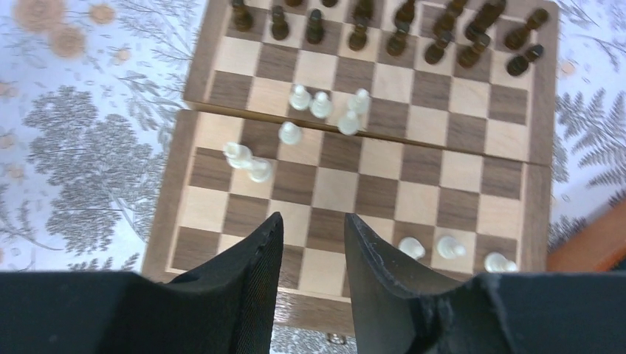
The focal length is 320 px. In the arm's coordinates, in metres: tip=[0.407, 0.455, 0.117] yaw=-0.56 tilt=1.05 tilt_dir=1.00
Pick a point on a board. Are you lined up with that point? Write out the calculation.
Board: at (475, 110)
Going straight down, the gripper lands at: (313, 226)
Error right in the picture ≈ 0.126 m
Error up in the picture ≈ 0.087 m
Picture right, in the arm's axes = (cos(yaw), sin(yaw)) = (cos(-0.56), sin(-0.56)) = (0.847, -0.531)
Picture up, in the arm's axes = (-sin(yaw), cos(yaw)) = (0.531, 0.847)
Move = error right × picture right + error up × picture up = 0.126 × (0.847, -0.531) + 0.087 × (0.531, 0.847) = (0.153, 0.007) m
New position = tip + move = (0.407, 0.455) + (0.153, 0.007) = (0.560, 0.462) m
Distance to move = √(0.153² + 0.007²) = 0.153 m
Lined up (within 0.02 m)? 0.153 ≥ 0.02, so no
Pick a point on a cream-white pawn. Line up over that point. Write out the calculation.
Cream-white pawn: at (300, 96)
Going straight down, the gripper lands at: (313, 226)
Error right in the picture ≈ -0.009 m
Error up in the picture ≈ 0.090 m
Picture right, in the arm's axes = (cos(yaw), sin(yaw)) = (cos(-0.56), sin(-0.56)) = (0.847, -0.531)
Picture up, in the arm's axes = (-sin(yaw), cos(yaw)) = (0.531, 0.847)
Move = error right × picture right + error up × picture up = -0.009 × (0.847, -0.531) + 0.090 × (0.531, 0.847) = (0.040, 0.081) m
New position = tip + move = (0.407, 0.455) + (0.040, 0.081) = (0.447, 0.536) m
Distance to move = √(0.040² + 0.081²) = 0.090 m
Lined up to begin with (within 0.02 m)? 0.090 ≥ 0.02, so no
